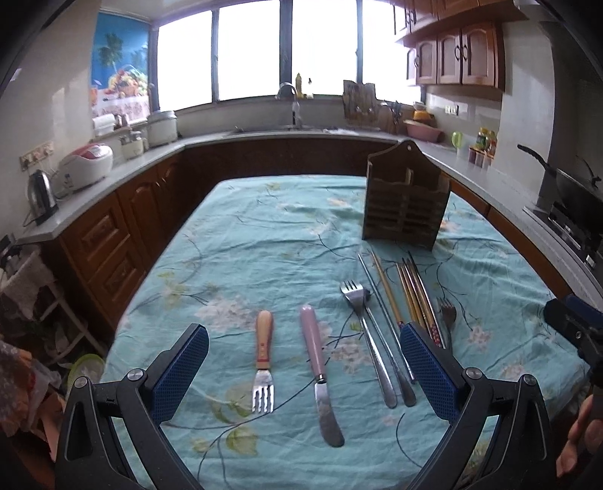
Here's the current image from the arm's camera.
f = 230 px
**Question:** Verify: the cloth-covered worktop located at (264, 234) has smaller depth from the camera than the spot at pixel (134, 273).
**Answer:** Yes.

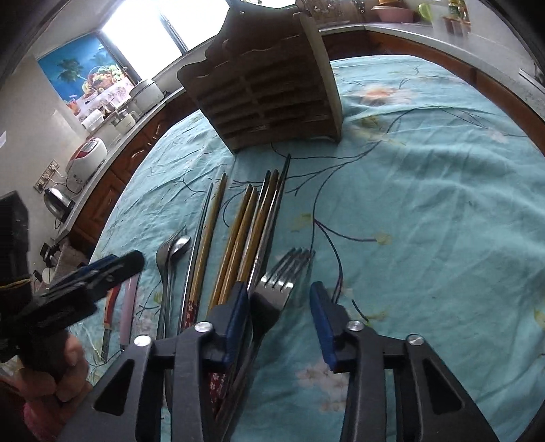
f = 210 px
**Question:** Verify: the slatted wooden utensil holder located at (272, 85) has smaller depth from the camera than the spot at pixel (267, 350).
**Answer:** No.

